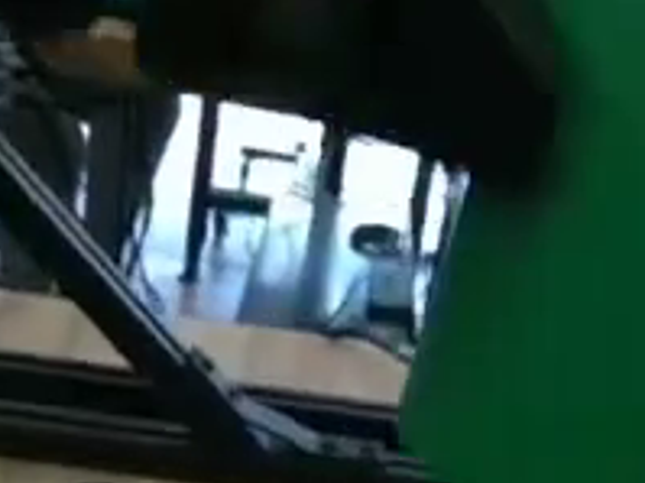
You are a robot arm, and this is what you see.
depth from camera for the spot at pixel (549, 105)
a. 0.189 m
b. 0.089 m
b
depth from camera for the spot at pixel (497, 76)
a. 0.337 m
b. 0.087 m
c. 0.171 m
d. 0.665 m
b
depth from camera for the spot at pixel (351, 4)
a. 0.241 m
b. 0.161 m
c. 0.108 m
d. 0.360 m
c
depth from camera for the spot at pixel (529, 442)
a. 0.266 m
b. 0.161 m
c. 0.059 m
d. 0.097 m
d
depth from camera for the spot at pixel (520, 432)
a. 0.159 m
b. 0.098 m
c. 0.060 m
b
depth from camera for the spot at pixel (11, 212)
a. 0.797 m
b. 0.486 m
b
